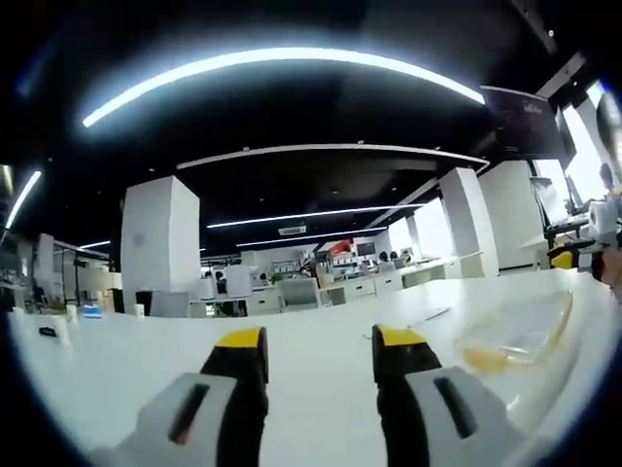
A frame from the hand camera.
Q: Please report the distance between the lens and the surface at (464, 324).
A: ~0.35 m.
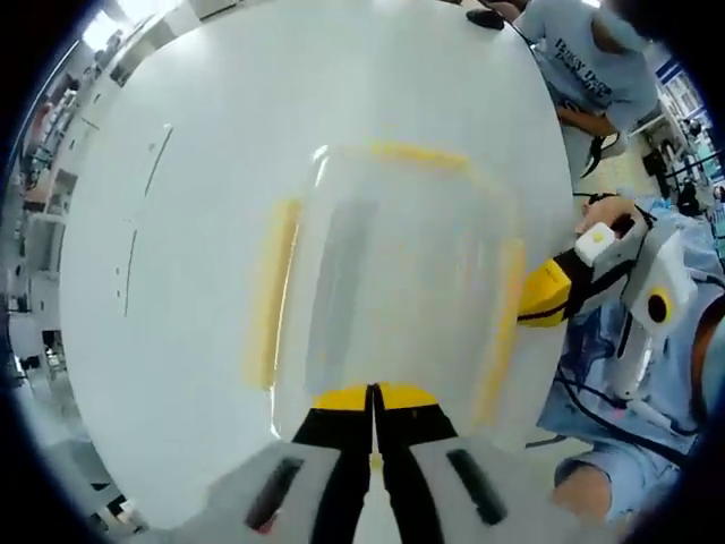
Q: Please report the distance between the lens and the surface at (189, 186).
A: ~0.21 m.
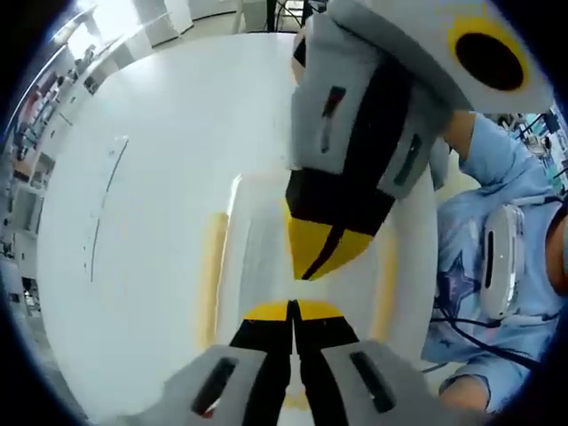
Q: Please report the distance between the lens and the white table at (160, 134).
A: ~0.25 m.
